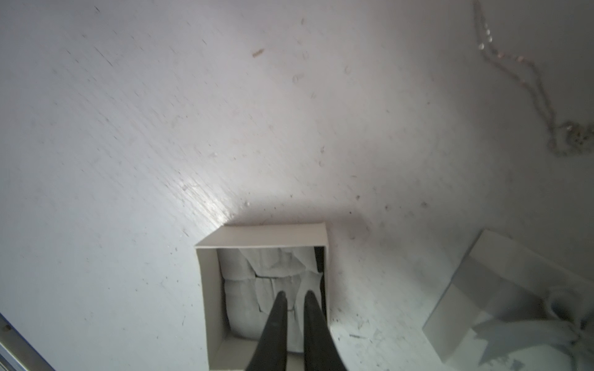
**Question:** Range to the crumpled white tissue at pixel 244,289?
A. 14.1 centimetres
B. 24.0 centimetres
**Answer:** A. 14.1 centimetres

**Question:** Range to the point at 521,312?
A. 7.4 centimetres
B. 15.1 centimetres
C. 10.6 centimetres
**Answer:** C. 10.6 centimetres

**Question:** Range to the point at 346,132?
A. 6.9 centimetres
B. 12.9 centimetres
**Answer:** B. 12.9 centimetres

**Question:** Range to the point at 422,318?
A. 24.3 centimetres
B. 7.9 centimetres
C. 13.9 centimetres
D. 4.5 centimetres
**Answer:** C. 13.9 centimetres

